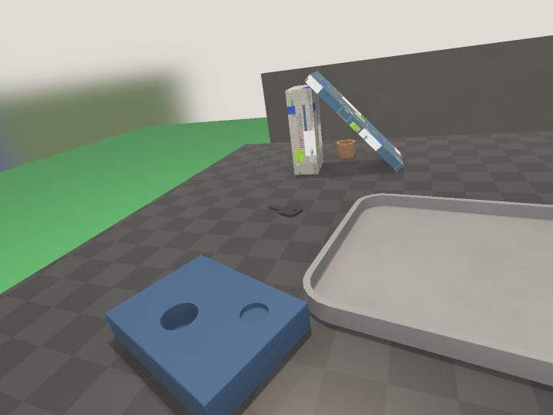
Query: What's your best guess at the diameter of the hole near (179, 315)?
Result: Approximately 2.5 cm.
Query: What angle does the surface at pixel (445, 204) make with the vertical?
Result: Approximately 1°.
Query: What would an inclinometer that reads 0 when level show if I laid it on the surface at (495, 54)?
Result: Approximately 90°.
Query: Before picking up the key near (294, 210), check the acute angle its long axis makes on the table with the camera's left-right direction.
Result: Approximately 40°.
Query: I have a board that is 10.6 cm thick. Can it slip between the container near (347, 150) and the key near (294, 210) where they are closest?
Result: Yep.
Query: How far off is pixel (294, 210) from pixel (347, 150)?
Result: Approximately 21.5 cm.
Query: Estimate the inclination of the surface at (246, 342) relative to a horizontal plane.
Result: Approximately 0°.
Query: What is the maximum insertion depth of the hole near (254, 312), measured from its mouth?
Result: Approximately 0.3 cm.
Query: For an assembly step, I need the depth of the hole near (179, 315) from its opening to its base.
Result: Approximately 1.6 cm.
